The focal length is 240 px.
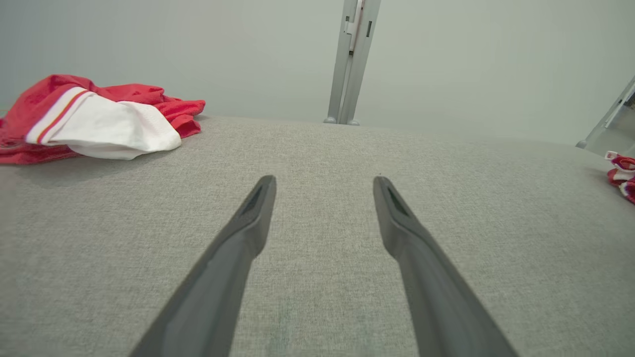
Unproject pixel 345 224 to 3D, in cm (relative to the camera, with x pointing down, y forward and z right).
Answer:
(4.8, 21.5, 2.5)

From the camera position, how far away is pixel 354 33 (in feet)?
1.941

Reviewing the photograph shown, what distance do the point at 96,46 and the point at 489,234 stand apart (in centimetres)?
83.7

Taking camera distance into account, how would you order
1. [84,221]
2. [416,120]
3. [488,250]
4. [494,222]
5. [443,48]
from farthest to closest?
1. [416,120]
2. [443,48]
3. [494,222]
4. [488,250]
5. [84,221]

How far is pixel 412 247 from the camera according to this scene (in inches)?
2.75

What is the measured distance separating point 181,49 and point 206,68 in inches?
2.60

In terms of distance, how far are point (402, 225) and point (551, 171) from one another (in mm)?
432

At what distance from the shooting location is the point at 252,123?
375mm

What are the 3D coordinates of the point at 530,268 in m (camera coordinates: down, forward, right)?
(0.085, 0.201, 0.184)

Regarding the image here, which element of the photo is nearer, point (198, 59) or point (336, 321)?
point (336, 321)

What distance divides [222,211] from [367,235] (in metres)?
0.128

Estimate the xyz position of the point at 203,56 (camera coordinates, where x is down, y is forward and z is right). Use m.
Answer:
(-0.281, 0.589, -0.277)

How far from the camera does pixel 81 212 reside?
0.196m

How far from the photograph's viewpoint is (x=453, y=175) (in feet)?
0.990

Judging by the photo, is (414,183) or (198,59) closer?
(414,183)

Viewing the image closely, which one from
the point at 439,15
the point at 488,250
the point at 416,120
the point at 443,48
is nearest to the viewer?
the point at 488,250

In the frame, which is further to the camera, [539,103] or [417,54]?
[539,103]

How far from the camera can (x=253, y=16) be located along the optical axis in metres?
0.550

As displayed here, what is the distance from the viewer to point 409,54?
2.046 feet

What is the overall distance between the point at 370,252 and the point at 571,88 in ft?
3.240

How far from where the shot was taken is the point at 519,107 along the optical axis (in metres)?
0.751

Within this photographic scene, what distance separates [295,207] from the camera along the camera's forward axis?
0.739 feet

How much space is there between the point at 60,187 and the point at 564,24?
3.516 ft
